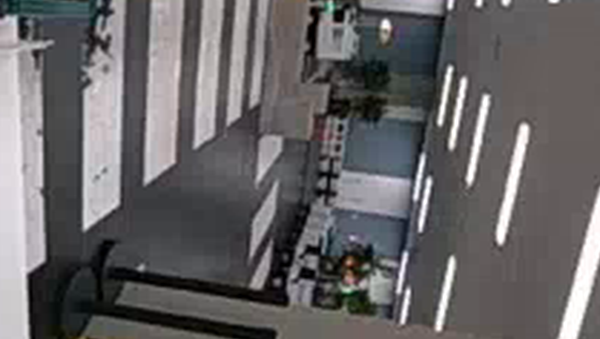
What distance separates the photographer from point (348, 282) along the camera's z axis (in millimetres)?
11016

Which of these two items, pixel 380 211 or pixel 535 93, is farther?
pixel 380 211

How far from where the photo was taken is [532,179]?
5.929 meters

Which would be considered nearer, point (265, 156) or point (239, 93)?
point (239, 93)

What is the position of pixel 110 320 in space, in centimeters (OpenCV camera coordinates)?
(-86.5, 68.8, 273.7)

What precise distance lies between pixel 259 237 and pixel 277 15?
2.800 m

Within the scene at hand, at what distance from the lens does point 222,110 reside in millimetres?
4934

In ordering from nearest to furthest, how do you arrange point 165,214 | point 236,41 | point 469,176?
point 165,214 < point 236,41 < point 469,176

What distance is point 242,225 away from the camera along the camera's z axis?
6.570 m

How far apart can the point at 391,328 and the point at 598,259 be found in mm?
1718

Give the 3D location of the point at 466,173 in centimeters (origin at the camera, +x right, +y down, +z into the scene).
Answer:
(234.4, 7.5, 916.9)

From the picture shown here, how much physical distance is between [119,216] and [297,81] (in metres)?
4.807

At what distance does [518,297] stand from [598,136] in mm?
1818

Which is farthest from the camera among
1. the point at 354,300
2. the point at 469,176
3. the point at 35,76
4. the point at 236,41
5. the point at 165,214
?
the point at 354,300

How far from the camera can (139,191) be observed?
3.262m

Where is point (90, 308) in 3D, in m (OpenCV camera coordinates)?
(-0.889, 0.591, 2.538)

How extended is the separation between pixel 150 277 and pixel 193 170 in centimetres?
149.5

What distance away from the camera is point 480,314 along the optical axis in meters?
6.896

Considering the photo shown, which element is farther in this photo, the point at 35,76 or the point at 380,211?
the point at 380,211

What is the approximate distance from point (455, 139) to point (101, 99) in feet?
28.325

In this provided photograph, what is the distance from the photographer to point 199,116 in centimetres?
429.5

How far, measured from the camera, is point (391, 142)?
15.584 m

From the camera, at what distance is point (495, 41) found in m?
8.747
